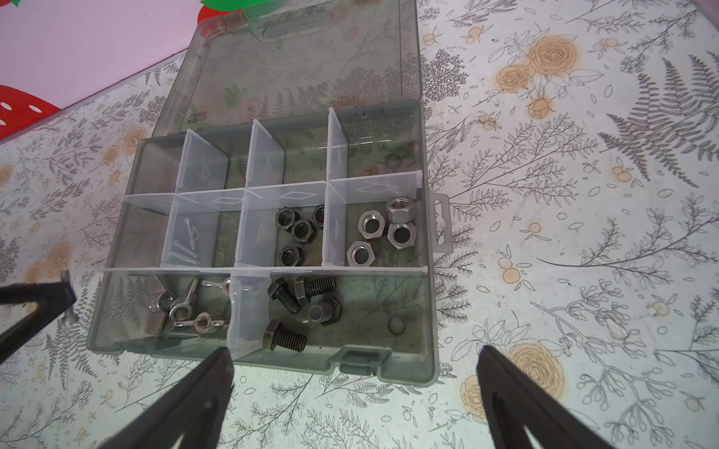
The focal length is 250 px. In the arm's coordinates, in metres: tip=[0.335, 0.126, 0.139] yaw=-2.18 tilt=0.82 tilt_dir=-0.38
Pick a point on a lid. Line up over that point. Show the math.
Lid: pixel (278, 60)
Where the gripper would land: (392, 335)
Gap right in the picture ≈ -0.133 m
Gap up in the picture ≈ 0.305 m
Picture right, in the arm's axes = (cos(yaw), sin(yaw)) = (cos(-2.18), sin(-2.18)) = (-0.572, -0.820)
Picture up, in the arm's axes = (-sin(yaw), cos(yaw)) = (0.820, -0.572)
Move = gap right * picture right + gap up * picture up = -0.133 * (-0.572, -0.820) + 0.305 * (0.820, -0.572) = (0.326, -0.065) m
Goal = tip + move = (0.335, 0.126) + (0.326, -0.065) = (0.661, 0.061) m
Length of the move = sqrt(0.326^2 + (-0.065)^2) = 0.332 m
Lined up before the move (within 0.02 m)? 0.332 >= 0.02, so no
